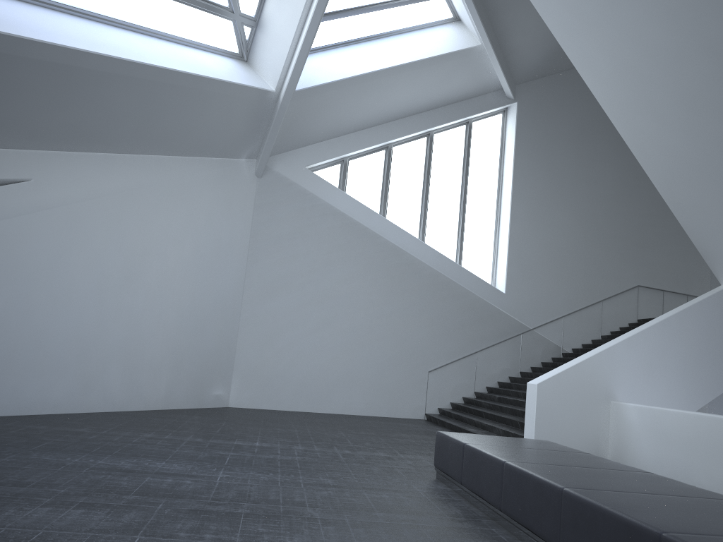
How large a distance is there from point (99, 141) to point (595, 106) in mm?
15597

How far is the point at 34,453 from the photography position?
680 cm

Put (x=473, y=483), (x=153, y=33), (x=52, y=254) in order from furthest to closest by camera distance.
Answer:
(x=153, y=33), (x=52, y=254), (x=473, y=483)

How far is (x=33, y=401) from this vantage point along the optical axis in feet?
32.5

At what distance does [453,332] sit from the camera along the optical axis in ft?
56.7

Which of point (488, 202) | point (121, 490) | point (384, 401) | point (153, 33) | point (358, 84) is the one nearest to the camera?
point (121, 490)

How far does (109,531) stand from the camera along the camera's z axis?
4318mm

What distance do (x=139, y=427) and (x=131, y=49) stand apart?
612cm

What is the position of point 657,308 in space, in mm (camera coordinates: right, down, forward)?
(9707, 1238, 20520)

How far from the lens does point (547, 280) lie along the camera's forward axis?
1878cm

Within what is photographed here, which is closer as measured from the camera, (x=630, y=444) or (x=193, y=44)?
(x=630, y=444)

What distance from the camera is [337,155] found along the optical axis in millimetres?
16369

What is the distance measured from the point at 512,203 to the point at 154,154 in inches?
415

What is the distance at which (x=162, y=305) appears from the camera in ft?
41.0

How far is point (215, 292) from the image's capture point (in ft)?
46.1

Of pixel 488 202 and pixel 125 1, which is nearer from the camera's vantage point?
pixel 125 1

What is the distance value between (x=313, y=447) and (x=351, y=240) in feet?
25.4

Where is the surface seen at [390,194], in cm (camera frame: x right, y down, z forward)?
(80, -215, 1758)

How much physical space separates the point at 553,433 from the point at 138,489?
272 inches

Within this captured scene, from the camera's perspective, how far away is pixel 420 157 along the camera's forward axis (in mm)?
18093

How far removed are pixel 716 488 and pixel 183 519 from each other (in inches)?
276

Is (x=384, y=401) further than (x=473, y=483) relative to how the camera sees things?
Yes

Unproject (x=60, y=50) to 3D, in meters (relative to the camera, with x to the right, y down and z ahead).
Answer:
(-4.31, -3.15, 8.95)
